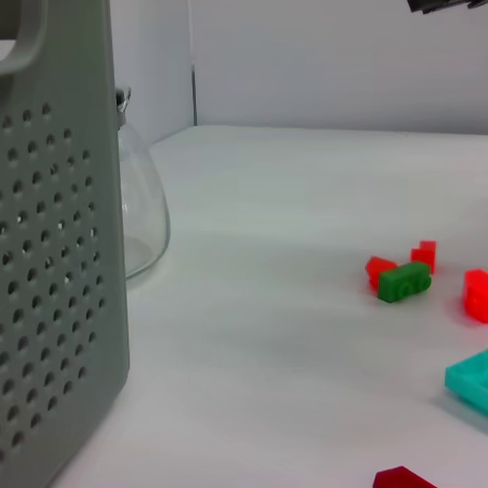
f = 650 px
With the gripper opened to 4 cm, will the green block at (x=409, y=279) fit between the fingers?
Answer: yes
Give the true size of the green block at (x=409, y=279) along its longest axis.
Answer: 3.2 cm
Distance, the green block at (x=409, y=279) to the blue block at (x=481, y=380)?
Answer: 9.9 cm
